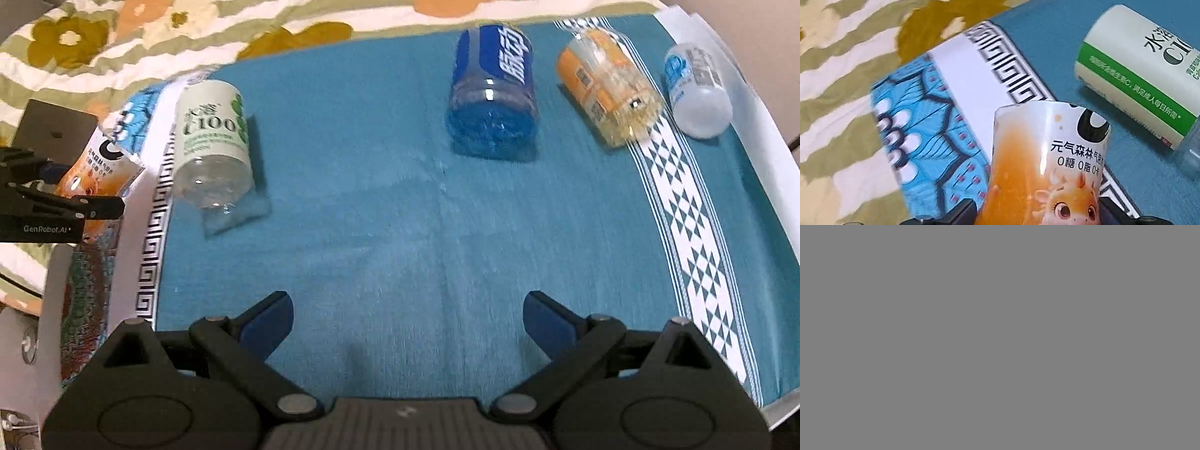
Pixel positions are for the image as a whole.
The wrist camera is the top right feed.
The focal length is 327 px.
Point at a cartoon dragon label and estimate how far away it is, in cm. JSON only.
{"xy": [1043, 203], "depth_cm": 11.8}
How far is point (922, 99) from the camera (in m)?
0.248
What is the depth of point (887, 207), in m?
0.401
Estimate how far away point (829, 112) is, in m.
0.486
